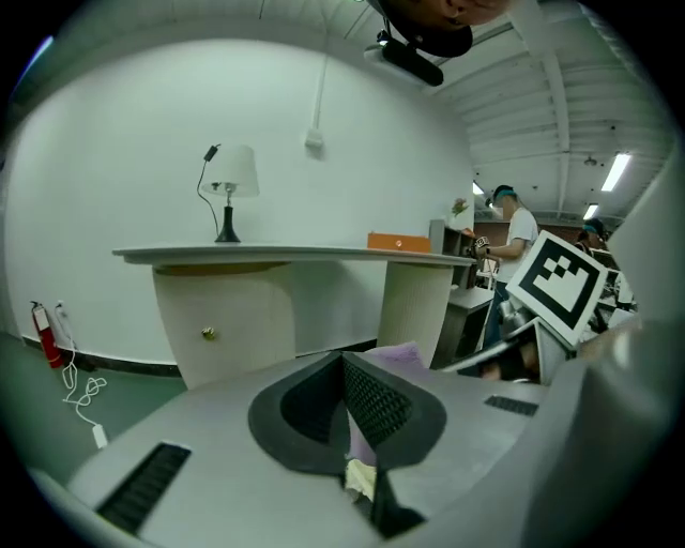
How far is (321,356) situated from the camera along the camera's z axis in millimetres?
100

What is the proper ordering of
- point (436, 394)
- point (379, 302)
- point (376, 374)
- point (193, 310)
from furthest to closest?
point (379, 302) → point (193, 310) → point (376, 374) → point (436, 394)

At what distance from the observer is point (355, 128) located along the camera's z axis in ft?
2.65

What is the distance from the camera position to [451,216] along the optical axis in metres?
1.25

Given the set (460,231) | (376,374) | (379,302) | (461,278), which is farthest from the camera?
(461,278)

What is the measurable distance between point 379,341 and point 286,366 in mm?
722

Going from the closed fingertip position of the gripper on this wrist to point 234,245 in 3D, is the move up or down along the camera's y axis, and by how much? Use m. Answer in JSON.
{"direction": "up", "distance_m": 0.093}

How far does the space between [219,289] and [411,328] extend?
629 millimetres

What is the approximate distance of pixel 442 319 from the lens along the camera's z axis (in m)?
0.62

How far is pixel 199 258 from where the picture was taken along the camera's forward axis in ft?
0.62

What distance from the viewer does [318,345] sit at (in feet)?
3.13

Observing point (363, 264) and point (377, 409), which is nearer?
point (377, 409)

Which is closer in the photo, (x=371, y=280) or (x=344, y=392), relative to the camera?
(x=344, y=392)

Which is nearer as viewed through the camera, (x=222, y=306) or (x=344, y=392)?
(x=344, y=392)

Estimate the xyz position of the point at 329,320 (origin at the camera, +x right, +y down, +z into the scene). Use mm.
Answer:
(-59, 282, 953)

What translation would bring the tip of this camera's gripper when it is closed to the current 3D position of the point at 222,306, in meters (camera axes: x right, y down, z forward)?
(-0.226, 0.008, 0.153)

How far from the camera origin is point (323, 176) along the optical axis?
2.612 ft

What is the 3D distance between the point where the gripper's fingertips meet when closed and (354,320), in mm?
966

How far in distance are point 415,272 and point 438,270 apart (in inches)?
3.25

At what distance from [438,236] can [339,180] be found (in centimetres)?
87.4

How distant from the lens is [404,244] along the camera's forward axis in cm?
58.2

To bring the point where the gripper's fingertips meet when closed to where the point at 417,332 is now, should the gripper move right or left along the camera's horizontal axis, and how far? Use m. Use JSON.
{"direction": "right", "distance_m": 0.304}

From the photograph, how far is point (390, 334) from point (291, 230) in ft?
2.22

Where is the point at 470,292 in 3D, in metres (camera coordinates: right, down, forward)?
(1.282, 0.185, 1.326)

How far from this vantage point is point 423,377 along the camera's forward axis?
0.239 ft

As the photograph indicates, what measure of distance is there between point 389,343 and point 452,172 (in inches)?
67.14

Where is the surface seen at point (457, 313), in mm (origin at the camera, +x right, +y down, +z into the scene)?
(872, 289, 1022)
